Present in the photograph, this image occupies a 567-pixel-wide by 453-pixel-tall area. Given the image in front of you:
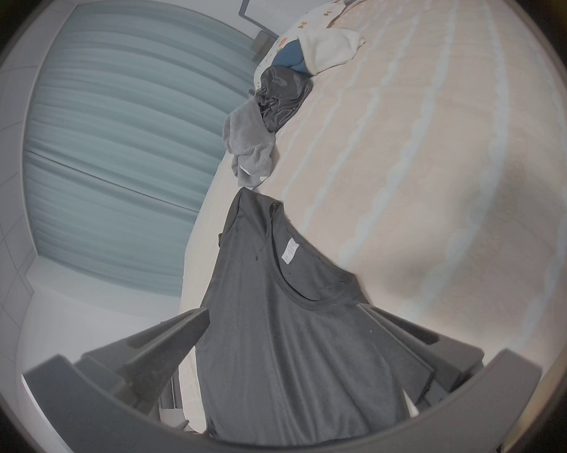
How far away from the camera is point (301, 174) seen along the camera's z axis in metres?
0.253

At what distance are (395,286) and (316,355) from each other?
10.6 cm

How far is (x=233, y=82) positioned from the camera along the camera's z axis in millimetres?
1043

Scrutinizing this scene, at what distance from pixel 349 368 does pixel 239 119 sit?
0.482 meters

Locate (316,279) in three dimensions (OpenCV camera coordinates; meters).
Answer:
(0.037, 0.059, 0.173)

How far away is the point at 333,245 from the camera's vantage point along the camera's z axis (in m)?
0.170

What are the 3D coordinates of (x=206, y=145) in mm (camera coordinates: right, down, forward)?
(-667, -710, 1232)

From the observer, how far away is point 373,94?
0.169m

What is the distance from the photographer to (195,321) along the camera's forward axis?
74 mm

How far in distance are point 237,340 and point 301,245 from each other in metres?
0.223

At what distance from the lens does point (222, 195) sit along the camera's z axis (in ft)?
2.154

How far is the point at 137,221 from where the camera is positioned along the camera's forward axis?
1.256 m

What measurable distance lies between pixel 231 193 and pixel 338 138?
42.5 cm

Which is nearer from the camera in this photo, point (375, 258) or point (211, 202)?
point (375, 258)

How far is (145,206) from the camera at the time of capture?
48.28 inches

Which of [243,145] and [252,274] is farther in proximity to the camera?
[243,145]

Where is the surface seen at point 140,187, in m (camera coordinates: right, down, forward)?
(-1.276, -0.354, 1.122)

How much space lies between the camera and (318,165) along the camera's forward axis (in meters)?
0.226

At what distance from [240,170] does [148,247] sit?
1796mm

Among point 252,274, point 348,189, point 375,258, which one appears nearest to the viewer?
point 375,258

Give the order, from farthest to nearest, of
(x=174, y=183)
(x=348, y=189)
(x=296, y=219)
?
(x=174, y=183) → (x=296, y=219) → (x=348, y=189)

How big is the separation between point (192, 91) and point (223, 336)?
159.6 centimetres

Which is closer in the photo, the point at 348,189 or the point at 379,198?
the point at 379,198
